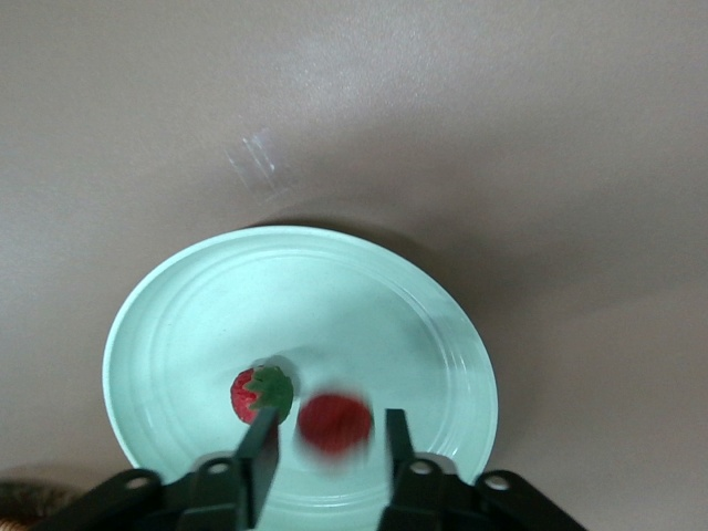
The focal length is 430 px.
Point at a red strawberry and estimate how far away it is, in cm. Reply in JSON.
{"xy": [333, 420], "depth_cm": 18.7}
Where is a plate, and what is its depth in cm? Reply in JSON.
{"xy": [318, 301], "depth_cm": 21.3}
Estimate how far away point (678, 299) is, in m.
0.206
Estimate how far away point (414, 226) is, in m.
0.203
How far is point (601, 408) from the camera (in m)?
0.229
